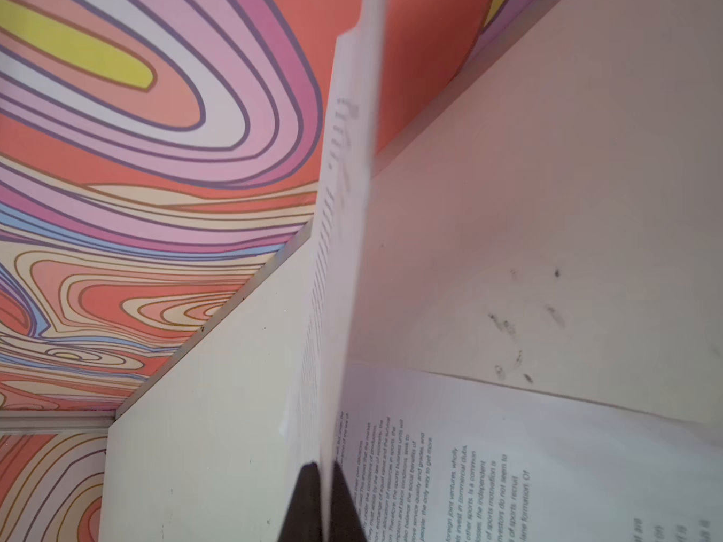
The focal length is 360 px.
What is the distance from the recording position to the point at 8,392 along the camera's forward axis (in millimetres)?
563

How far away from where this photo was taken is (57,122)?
25.3 cm

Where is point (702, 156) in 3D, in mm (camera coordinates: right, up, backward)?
(151, 48, -184)

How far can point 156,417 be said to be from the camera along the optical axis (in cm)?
53.7

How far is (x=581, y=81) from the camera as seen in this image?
227mm

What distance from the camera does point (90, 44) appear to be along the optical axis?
222 mm

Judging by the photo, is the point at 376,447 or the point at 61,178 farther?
the point at 61,178

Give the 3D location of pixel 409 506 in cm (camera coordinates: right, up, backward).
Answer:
(2.9, -14.2, -23.3)

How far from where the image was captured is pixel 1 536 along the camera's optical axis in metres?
0.546

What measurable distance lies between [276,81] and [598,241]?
23.6cm

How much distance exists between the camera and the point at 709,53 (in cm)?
19.1

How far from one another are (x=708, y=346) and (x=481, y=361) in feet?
0.310

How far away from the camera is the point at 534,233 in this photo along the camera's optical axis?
0.734 feet

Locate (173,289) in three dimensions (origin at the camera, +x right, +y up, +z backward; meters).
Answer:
(-0.251, -0.024, -0.450)

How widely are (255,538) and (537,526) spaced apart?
256 mm

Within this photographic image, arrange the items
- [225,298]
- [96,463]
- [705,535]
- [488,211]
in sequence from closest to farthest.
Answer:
[705,535] → [488,211] → [225,298] → [96,463]

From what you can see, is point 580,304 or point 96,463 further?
point 96,463

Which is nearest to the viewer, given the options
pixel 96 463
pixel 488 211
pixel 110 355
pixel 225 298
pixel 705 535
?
pixel 705 535

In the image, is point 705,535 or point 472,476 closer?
point 705,535

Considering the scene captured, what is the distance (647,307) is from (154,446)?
2.023ft

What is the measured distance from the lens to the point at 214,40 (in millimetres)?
241

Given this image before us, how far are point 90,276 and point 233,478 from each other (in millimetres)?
278

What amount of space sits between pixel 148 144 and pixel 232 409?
0.277 meters
